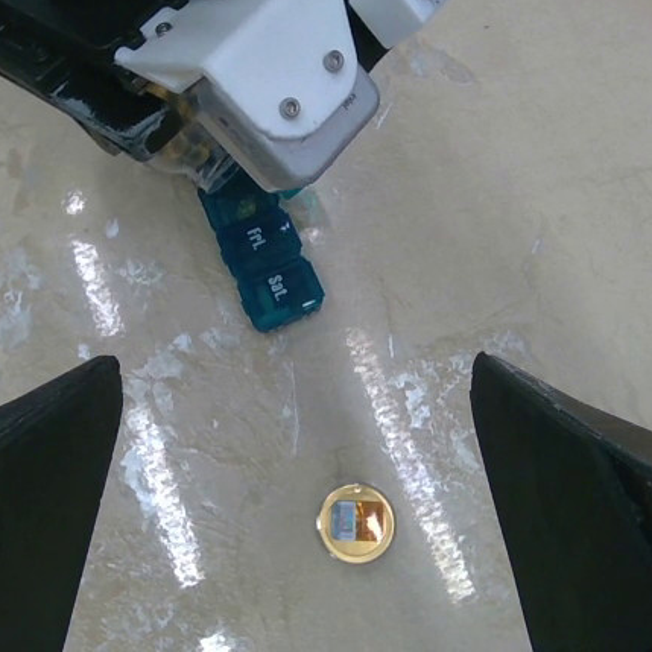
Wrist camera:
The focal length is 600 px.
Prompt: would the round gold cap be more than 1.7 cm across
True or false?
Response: True.

